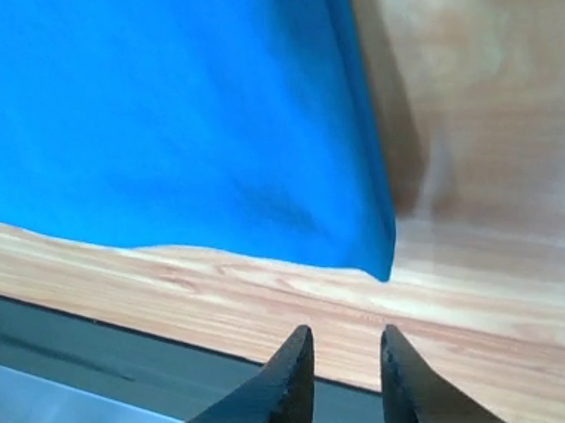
Prompt: Left of the end effector or right of it, where's the blue cloth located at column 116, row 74?
Response: Left.

Prompt: How far past the fingertips, in the pointing direction, is the blue cloth?
Response: About 2.4 centimetres along the axis.

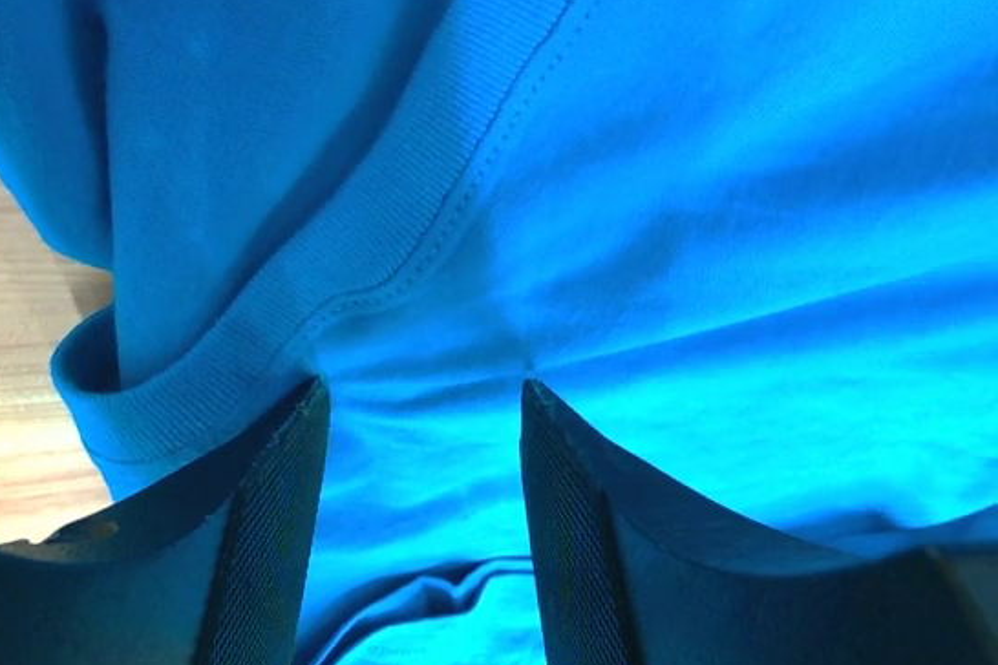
Prompt: How far past the fingertips, in the pointing direction, is the teal-blue t-shirt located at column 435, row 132?
Response: About 0.5 centimetres along the axis.

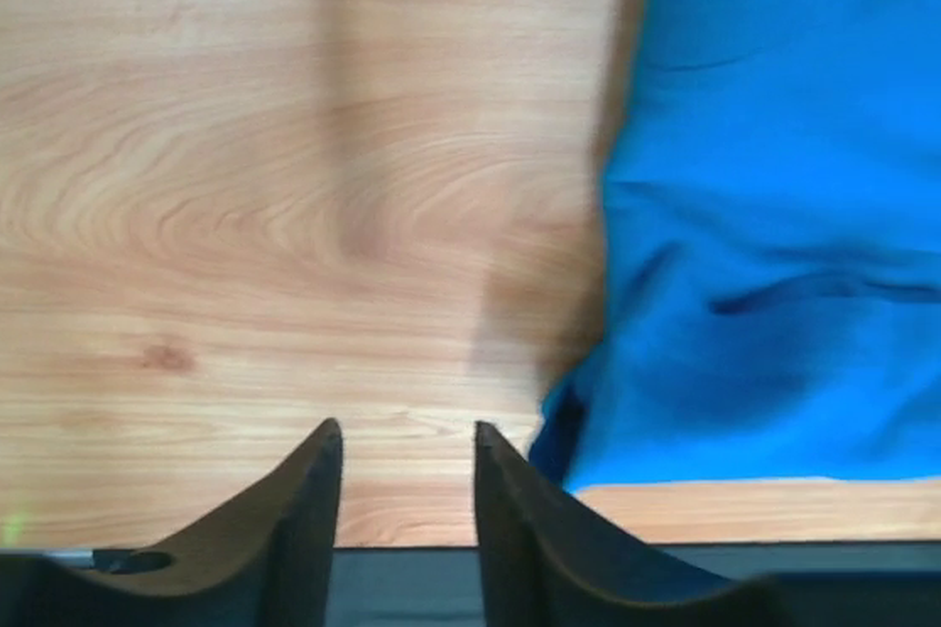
Prompt: How far past the fingertips, in the pointing direction, is the teal-blue t-shirt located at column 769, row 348?
Response: About 4.5 centimetres along the axis.

